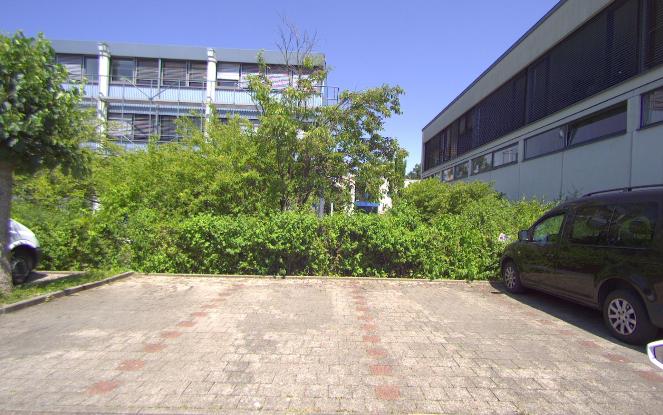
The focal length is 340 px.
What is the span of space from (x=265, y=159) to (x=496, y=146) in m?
13.3

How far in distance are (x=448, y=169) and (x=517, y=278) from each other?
21.3 meters

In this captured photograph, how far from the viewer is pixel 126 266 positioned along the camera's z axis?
7853 millimetres

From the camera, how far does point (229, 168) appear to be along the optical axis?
855cm

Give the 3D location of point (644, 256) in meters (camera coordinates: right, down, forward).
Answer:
(3.47, 0.50, 3.80)

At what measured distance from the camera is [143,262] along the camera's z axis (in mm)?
7584

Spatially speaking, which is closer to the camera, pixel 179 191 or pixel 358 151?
pixel 179 191

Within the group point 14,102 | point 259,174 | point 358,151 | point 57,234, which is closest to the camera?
point 14,102

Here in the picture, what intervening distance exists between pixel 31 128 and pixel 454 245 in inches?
317

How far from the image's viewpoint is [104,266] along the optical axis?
25.9 ft

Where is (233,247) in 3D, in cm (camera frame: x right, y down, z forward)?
(-228, 82, 772)

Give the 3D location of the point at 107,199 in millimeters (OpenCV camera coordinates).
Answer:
(-6074, -275, 9099)

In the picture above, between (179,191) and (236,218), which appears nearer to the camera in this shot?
(236,218)

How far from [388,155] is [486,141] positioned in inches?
380

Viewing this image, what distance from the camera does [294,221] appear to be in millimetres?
7852

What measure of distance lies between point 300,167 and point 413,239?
4187 millimetres

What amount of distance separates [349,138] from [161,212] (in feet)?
19.9

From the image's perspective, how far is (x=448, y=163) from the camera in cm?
2466

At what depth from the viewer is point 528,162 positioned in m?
14.6

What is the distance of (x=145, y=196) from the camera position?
375 inches

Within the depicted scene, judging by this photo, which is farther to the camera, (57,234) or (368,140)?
(368,140)

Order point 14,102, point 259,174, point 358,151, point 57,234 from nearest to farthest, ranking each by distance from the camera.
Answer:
point 14,102 → point 57,234 → point 259,174 → point 358,151

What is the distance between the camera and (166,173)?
10.6 m
